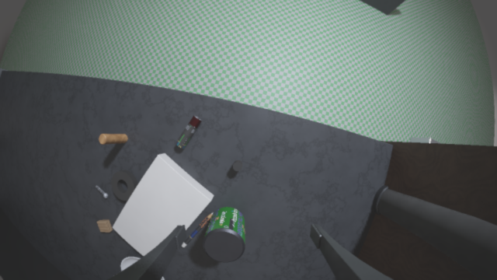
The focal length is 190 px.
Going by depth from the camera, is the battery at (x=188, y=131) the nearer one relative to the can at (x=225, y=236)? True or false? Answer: False.
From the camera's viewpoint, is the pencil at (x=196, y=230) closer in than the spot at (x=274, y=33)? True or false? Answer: True.
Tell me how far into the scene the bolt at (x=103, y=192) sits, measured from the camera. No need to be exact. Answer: 383mm.
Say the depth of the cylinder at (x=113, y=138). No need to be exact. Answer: 332mm.
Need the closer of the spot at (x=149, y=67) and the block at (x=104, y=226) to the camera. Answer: The block at (x=104, y=226).
